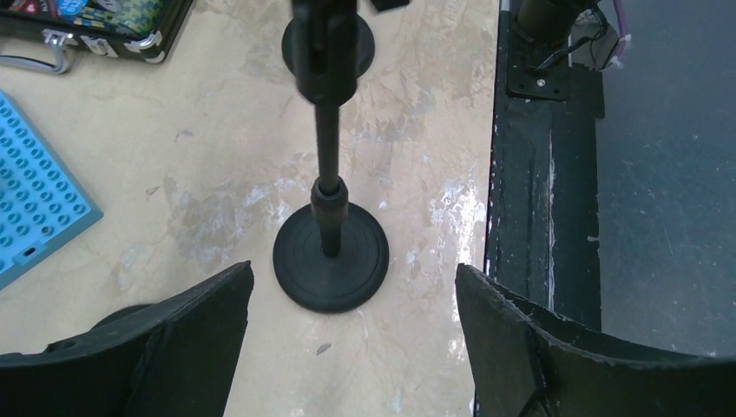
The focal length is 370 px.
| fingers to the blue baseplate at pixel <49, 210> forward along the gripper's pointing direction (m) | 0.153 |
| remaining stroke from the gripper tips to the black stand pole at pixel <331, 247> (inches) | 4.4 |
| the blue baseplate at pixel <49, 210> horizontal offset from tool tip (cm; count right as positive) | -29.8 |
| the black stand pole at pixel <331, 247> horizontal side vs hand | left |
